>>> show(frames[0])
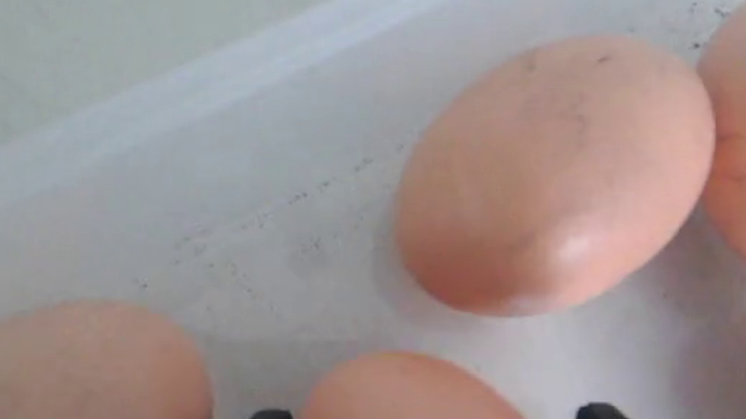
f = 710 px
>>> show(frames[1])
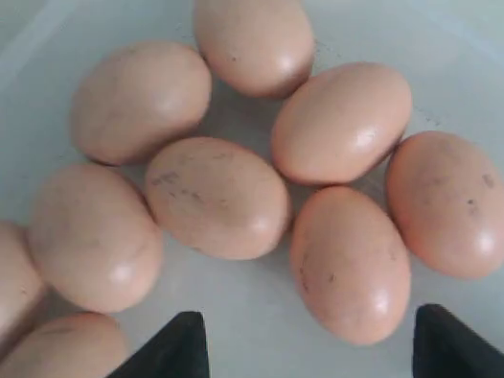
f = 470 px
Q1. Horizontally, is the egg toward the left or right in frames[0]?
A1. right

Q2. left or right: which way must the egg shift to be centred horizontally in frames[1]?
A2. left

